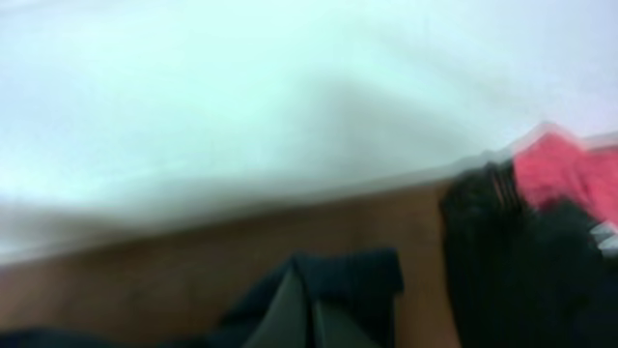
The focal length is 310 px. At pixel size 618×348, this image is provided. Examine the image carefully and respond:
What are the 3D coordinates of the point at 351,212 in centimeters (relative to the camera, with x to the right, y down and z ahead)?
(6.9, 6.0, 48.0)

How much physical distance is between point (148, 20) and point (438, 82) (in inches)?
11.59

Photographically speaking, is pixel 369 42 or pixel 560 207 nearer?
pixel 369 42

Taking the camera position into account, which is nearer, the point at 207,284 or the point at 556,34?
the point at 556,34

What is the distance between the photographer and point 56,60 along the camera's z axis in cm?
27.6

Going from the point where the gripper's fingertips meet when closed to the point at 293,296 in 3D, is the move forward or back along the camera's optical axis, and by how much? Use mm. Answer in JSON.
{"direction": "back", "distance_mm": 24}

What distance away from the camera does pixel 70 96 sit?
30.6cm

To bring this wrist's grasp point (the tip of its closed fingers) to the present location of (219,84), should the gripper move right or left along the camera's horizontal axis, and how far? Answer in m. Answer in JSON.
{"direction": "left", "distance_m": 0.087}

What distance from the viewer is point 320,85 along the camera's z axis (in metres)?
0.33

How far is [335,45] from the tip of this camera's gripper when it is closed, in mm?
256

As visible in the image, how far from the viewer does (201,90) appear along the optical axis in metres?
0.32

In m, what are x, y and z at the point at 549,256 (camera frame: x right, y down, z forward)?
(0.293, 0.101, 0.373)

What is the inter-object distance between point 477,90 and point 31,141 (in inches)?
19.95

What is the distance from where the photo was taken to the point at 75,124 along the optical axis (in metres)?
0.33

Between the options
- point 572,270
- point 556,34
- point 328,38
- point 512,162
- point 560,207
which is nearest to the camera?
point 328,38

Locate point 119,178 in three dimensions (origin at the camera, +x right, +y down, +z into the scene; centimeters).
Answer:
(-24.2, 0.7, 40.4)

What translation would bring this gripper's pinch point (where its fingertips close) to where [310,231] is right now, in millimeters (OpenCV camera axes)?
(7, 54, 378)

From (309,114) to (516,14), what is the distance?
222 mm

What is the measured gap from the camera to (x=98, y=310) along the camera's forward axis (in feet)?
1.50

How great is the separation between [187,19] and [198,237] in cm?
34.2

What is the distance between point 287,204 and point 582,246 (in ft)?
1.25

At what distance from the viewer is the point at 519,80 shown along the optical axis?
360 millimetres

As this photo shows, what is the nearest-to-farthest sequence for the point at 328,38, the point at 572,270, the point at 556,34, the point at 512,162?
the point at 328,38, the point at 556,34, the point at 572,270, the point at 512,162

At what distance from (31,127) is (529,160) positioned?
623 mm

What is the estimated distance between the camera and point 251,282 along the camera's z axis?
441mm

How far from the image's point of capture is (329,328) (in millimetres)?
58

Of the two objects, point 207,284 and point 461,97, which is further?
point 207,284
